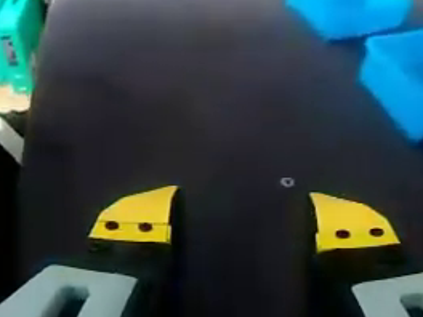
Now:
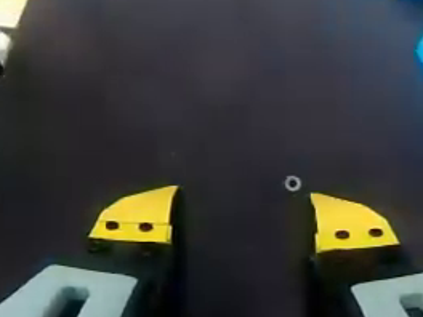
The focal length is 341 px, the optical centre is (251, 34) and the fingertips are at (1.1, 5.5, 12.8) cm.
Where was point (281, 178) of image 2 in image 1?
[276, 179]
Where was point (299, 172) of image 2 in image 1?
[292, 175]
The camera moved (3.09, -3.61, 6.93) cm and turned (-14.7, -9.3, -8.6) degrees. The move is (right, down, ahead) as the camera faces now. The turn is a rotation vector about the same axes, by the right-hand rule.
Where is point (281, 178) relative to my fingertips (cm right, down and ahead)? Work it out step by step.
Same point in image 1: (276, 179)
Lens distortion: large, but it has little effect on this depth
Without the rotation = (276, 179) rotated by (14.7, 9.3, 8.6) degrees = (314, 92)
Shift in y = 92 - 178 = -86 px
Pixels from centre = 92 - 34 = 58 px
Depth = (focal length · move down - pixels from centre · move ahead) / shift = (341 · (-3.61) - 58 · 6.93) / (-86) = (-1231.01 - 401.94) / (-86) = -1632.95 / (-86) = 19.0 cm
Right of the camera ≈ 1.8 cm
Down from the camera ≈ 8.6 cm
From the fingertips = (right, down, depth) - fingertips = (1.8, 8.6, 19.0) - (1.1, 5.5, 12.8) = (0.7, 3.1, 6.2) cm
Between the fingers? no
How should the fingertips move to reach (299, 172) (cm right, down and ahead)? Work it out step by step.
Same point in image 1: (292, 175)
Lens distortion: large, but it has little effect on this depth
Without the rotation = (292, 175) rotated by (14.7, 9.3, 8.6) degrees = (330, 91)
Shift in y = 91 - 172 = -81 px
Pixels from centre = 91 - 34 = 57 px
Depth = (focal length · move down - pixels from centre · move ahead) / shift = (341 · (-3.61) - 57 · 6.93) / (-81) = (-1231.01 - 395.01) / (-81) = -1626.02 / (-81) = 20.1 cm
Right of the camera ≈ 3.0 cm
Down from the camera ≈ 8.7 cm
From the fingertips = (right, down, depth) - fingertips = (3.0, 8.7, 20.1) - (1.1, 5.5, 12.8) = (1.9, 3.2, 7.3) cm
Between the fingers? no
